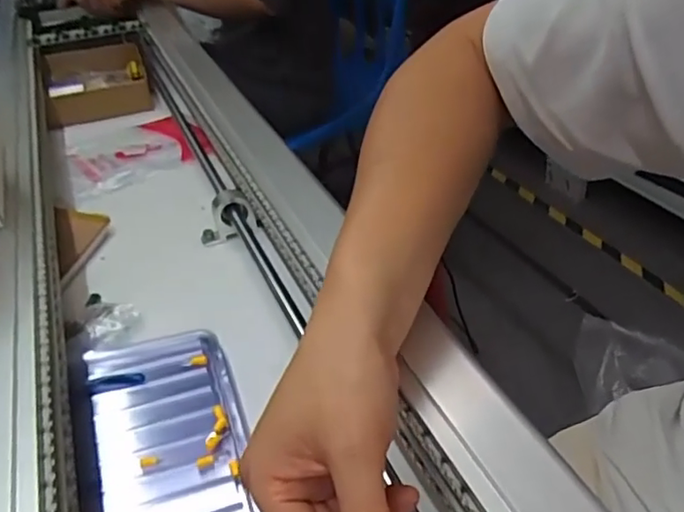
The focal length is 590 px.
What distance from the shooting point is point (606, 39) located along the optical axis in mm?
301

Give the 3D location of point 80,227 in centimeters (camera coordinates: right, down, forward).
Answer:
(-28.2, -3.0, 67.1)

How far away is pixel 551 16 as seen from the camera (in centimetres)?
33.1

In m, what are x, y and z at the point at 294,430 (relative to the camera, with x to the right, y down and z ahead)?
(-0.021, 0.078, 0.264)

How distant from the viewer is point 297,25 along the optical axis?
1.15 metres

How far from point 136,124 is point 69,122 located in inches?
4.11

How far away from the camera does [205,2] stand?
1061mm

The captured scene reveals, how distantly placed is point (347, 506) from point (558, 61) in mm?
262

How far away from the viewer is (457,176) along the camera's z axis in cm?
37.1

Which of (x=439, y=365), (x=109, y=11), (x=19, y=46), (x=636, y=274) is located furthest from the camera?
(x=636, y=274)

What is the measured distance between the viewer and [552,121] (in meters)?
0.35

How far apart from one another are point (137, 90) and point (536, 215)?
1186 mm

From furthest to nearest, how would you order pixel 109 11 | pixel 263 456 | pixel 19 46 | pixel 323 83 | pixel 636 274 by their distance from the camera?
pixel 636 274
pixel 323 83
pixel 109 11
pixel 19 46
pixel 263 456

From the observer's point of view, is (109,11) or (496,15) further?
(109,11)

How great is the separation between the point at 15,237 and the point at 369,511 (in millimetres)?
386

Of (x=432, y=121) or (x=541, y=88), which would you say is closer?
(x=541, y=88)

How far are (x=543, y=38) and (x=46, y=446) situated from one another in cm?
35.7

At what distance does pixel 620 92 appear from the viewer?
308mm

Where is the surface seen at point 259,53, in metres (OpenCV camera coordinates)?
(-0.160, -0.399, 1.194)

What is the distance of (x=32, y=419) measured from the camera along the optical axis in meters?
0.34

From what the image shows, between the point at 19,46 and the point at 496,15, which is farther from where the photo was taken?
the point at 19,46

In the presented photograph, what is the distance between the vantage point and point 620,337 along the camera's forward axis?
3.348 feet

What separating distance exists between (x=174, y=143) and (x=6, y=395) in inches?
22.39
